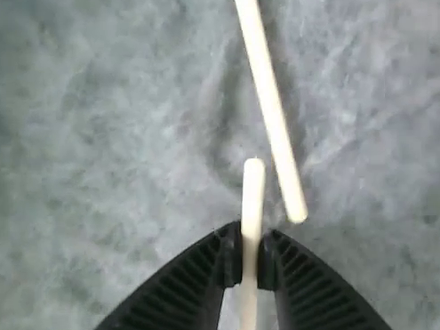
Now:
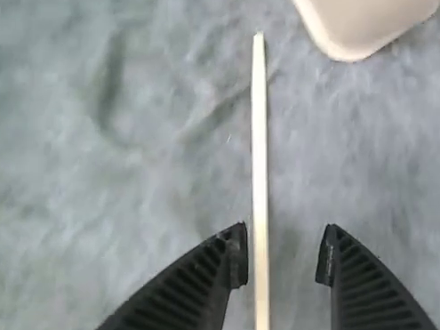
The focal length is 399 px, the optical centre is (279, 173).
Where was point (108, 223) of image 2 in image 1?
hidden
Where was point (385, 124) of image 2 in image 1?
out of view
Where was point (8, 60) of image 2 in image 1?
[103, 79]
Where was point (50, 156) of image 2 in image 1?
[154, 195]
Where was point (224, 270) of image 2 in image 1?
on the gripper
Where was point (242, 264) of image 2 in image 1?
on the gripper
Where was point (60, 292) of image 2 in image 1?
out of view
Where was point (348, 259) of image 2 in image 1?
on the gripper
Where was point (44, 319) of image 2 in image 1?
out of view
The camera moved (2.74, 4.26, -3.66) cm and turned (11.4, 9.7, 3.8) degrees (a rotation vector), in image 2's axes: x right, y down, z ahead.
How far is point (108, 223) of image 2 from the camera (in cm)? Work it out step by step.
Match in image 1: hidden, so can't triangulate
Depth by eye: about 16.0 cm
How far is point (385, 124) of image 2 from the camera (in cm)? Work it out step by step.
Match in image 1: out of view, so can't triangulate
Depth by eye: about 19.2 cm
